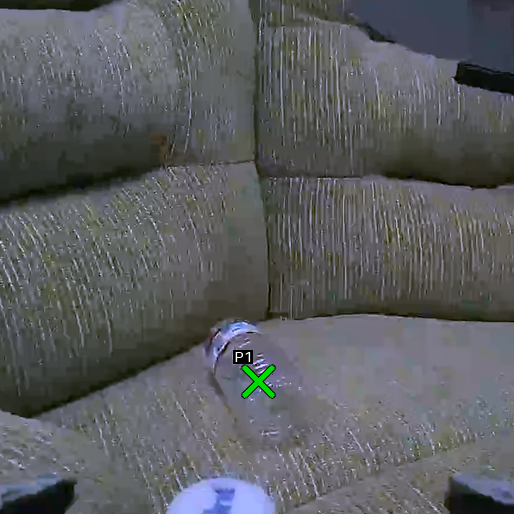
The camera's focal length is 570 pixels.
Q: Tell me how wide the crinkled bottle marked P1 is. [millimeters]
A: 77 mm
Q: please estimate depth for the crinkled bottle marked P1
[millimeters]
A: 557 mm
